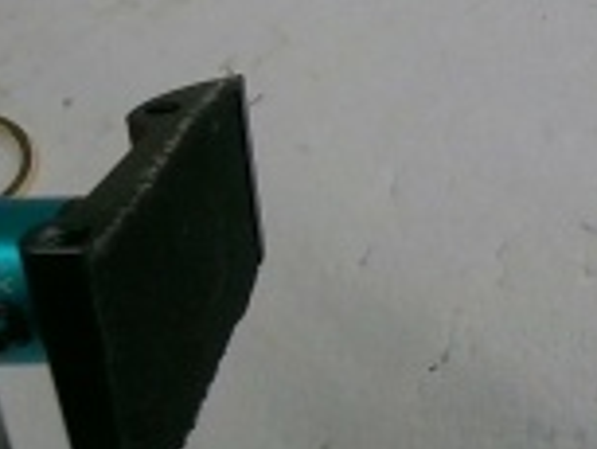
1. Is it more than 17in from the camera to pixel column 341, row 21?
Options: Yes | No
No
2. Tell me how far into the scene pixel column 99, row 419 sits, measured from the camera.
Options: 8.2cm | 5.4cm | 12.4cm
8.2cm
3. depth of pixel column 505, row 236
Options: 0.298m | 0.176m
0.176m
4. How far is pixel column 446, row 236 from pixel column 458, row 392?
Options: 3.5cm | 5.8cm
3.5cm
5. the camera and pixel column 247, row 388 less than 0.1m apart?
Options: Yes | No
No
